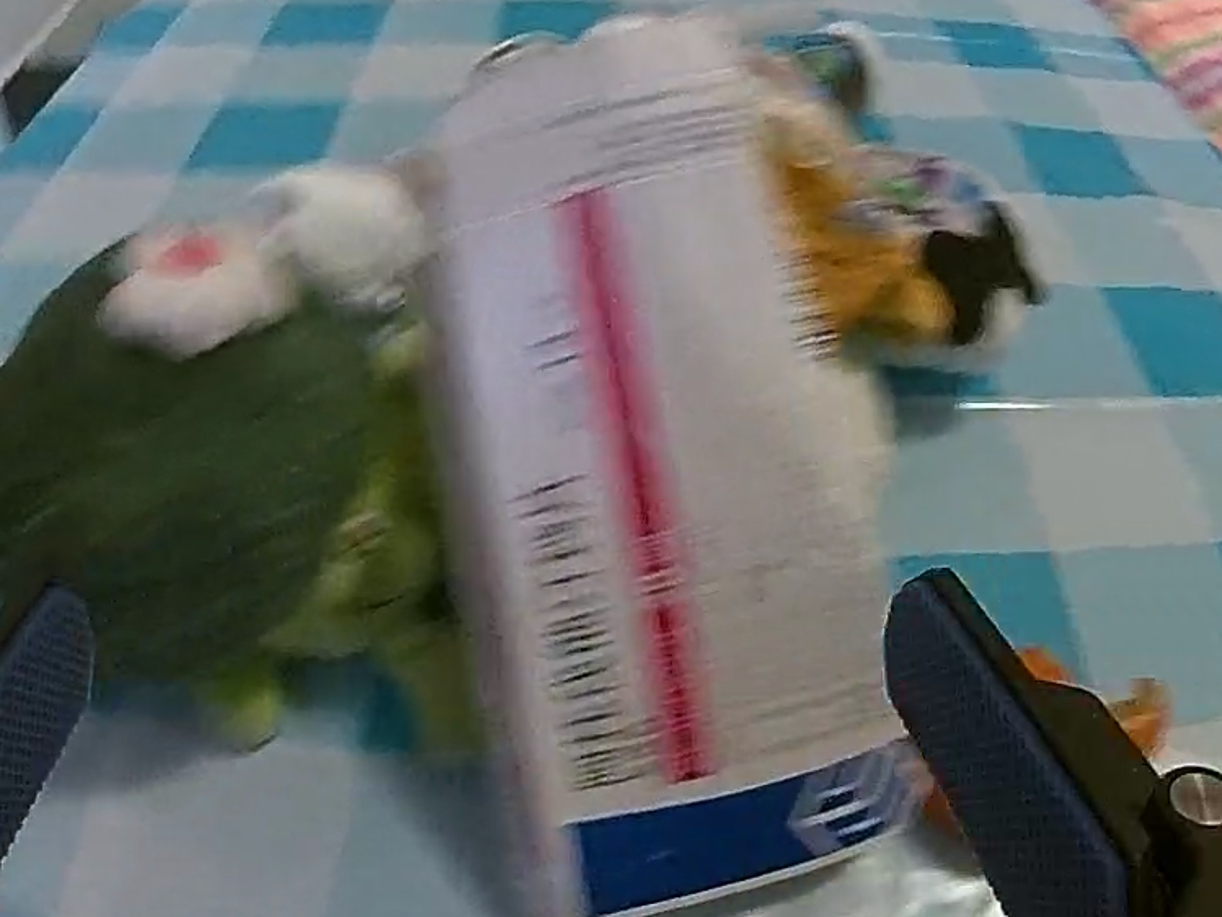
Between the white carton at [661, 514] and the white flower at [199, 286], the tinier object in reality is the white flower.
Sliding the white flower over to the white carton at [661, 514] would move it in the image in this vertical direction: down.
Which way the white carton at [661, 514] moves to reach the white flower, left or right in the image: left.
